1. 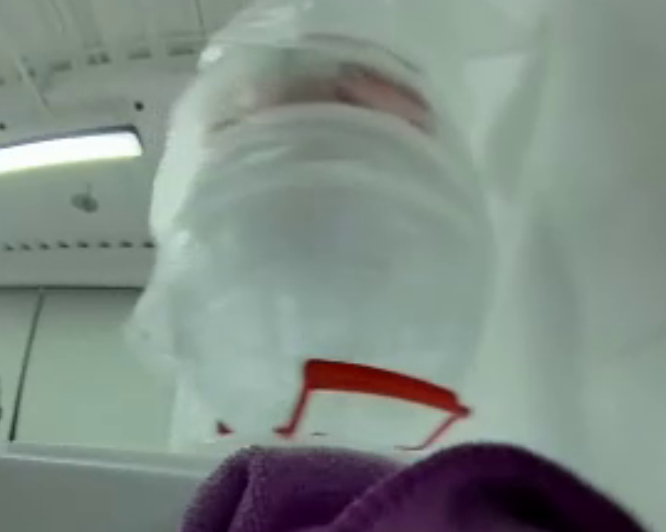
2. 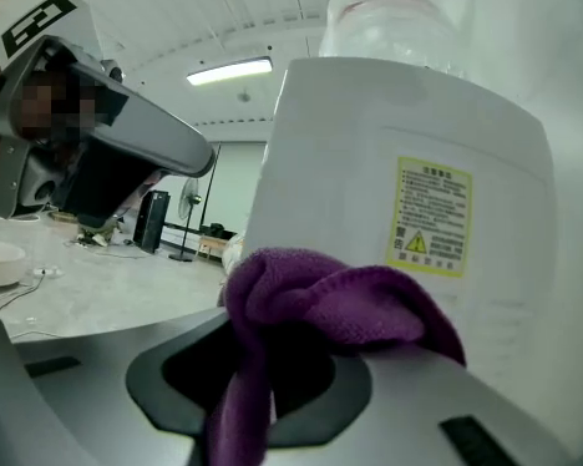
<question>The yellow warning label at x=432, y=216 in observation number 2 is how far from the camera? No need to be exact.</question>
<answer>0.1 m</answer>
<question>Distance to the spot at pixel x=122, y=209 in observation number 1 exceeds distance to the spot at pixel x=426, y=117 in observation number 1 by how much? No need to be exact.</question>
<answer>2.8 m</answer>
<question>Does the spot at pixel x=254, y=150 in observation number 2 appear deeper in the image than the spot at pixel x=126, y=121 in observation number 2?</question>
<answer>Yes</answer>
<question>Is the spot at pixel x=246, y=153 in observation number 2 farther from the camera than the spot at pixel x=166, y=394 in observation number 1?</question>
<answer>Yes</answer>
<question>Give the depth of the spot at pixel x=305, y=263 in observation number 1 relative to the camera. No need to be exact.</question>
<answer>0.2 m</answer>
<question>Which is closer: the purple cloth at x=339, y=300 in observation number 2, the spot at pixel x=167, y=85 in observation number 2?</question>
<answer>The purple cloth at x=339, y=300 in observation number 2</answer>
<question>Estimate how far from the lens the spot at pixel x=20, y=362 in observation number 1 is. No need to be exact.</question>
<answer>3.0 m</answer>
